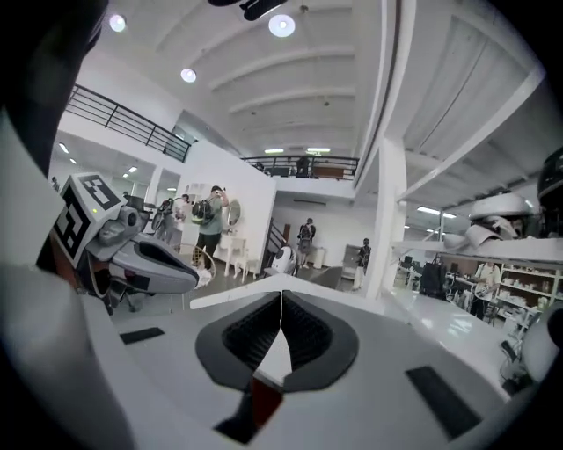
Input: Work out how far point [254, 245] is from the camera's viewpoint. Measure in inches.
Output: 105.8 in
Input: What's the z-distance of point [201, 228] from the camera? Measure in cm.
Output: 227.1 cm
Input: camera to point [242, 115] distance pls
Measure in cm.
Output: 505.9 cm
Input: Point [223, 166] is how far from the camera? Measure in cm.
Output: 321.2 cm
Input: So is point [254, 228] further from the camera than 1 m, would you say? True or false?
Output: True
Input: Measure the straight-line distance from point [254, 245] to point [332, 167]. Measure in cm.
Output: 351.9 cm
